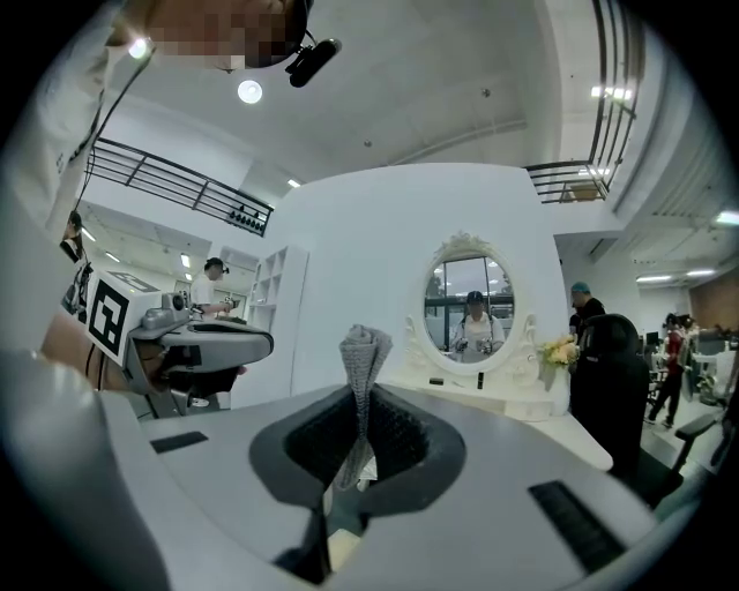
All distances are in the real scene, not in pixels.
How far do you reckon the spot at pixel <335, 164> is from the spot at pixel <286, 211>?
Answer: ~2.26 meters
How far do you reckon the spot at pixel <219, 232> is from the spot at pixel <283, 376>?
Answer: ~2.64 meters
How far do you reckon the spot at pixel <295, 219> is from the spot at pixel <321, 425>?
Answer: ~2.66 meters
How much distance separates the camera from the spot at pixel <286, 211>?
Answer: 2.53 meters.
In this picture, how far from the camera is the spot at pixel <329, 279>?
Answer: About 1.45 meters.
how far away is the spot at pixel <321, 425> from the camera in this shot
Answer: Its depth is about 0.07 meters.
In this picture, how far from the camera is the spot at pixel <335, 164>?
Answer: Roughly 3.64 meters from the viewpoint.
